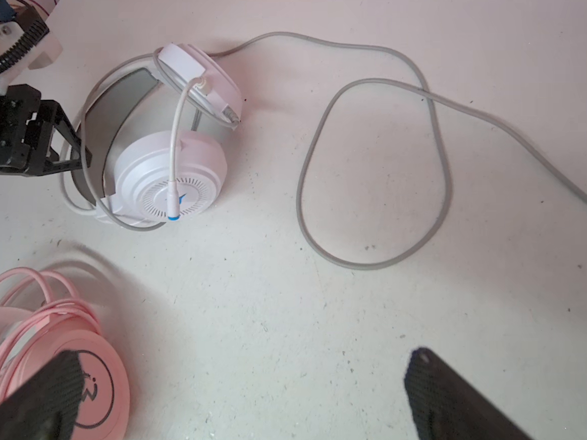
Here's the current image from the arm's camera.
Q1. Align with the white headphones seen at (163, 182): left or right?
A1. Left.

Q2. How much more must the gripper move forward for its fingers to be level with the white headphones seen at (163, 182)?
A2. 7.1 inches forward.

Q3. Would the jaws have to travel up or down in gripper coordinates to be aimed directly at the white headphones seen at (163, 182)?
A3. Down.

